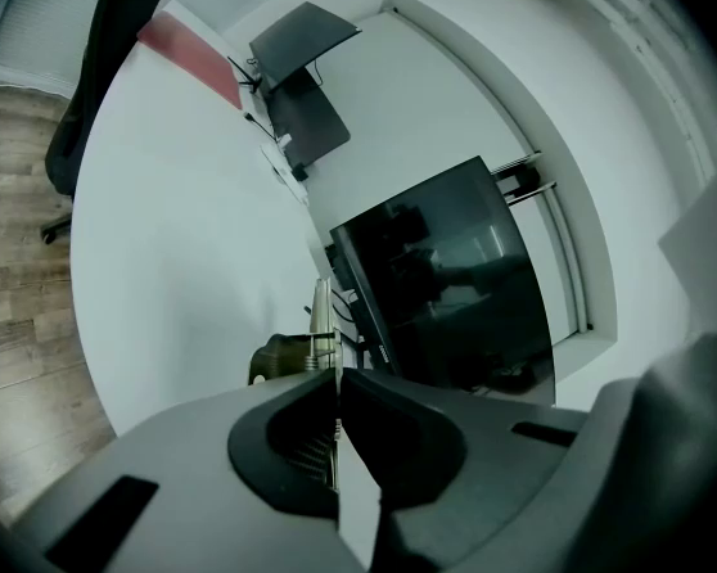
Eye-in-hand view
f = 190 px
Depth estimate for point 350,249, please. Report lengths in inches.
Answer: The camera is 16.6 inches from point 350,249.
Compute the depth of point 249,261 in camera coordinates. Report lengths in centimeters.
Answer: It's roughly 29.3 centimeters from the lens.
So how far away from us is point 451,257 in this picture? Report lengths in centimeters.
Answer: I'd estimate 36.4 centimeters.
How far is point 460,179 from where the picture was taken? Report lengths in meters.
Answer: It's about 0.336 meters away.
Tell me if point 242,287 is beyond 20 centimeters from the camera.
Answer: Yes
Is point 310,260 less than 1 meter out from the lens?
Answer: Yes
